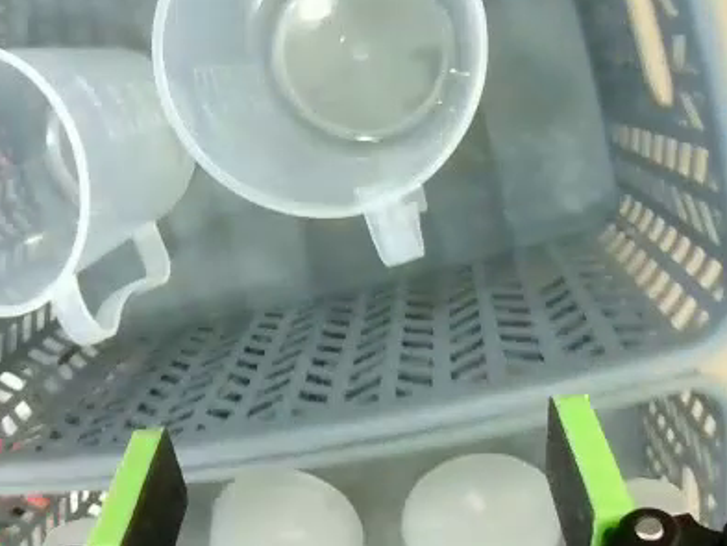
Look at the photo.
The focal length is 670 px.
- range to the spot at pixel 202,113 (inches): 8.0
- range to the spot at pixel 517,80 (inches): 11.1
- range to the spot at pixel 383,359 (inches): 9.4
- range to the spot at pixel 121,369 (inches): 11.5
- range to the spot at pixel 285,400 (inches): 8.9
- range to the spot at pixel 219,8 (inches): 8.8
